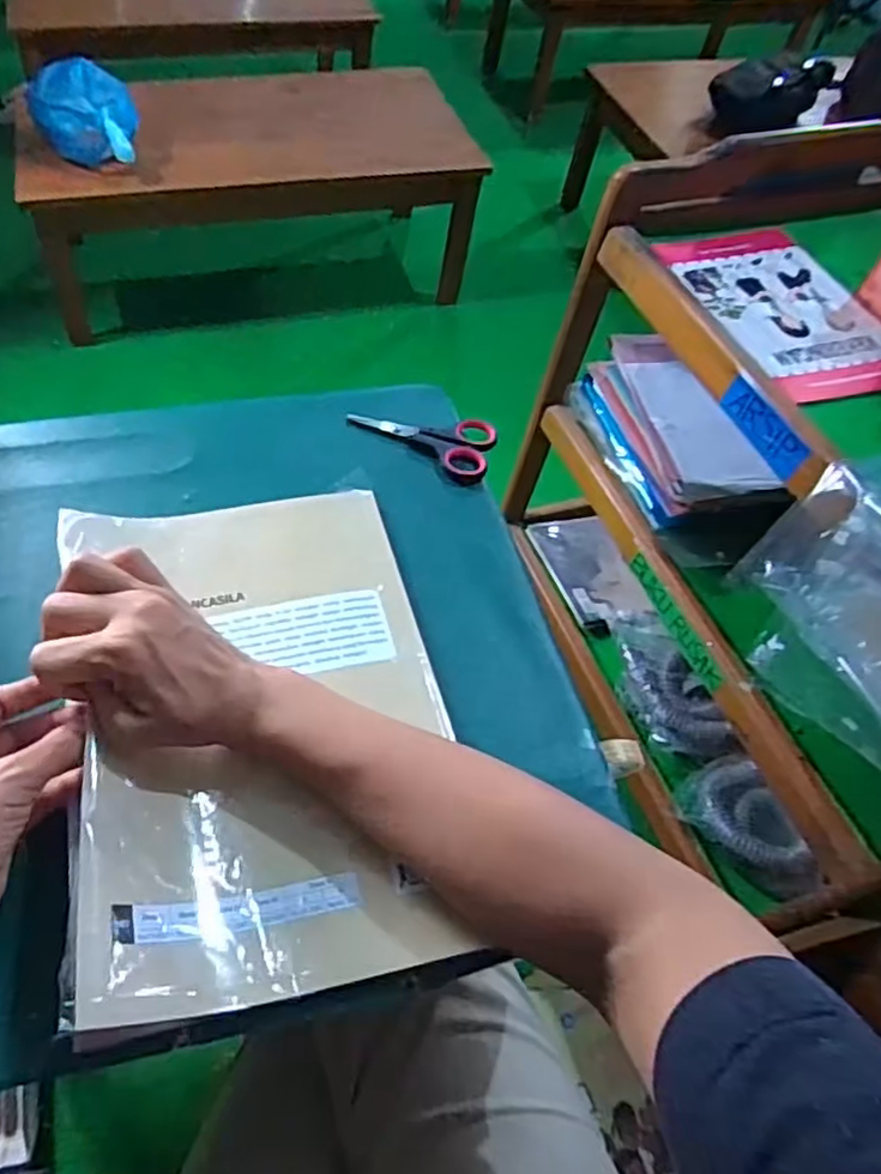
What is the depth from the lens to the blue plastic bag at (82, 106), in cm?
139.4
